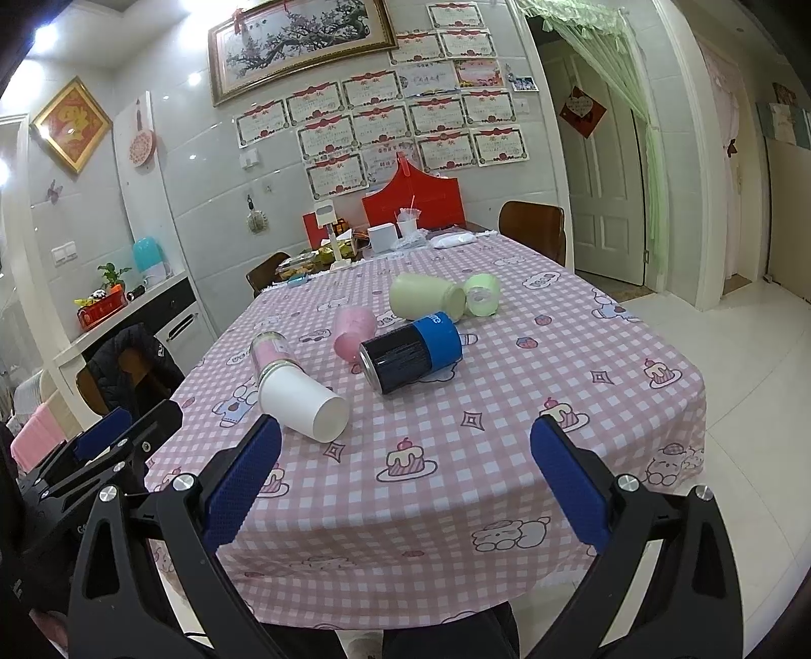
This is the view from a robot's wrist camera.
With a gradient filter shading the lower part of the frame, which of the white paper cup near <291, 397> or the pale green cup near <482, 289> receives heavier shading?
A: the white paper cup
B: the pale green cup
A
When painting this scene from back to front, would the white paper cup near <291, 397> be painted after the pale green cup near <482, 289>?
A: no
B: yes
B
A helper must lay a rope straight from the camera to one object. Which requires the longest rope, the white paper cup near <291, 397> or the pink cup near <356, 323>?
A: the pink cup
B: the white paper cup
A
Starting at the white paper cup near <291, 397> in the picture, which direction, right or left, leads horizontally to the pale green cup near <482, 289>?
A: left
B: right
B
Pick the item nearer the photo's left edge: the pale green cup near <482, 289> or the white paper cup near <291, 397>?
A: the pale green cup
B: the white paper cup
B
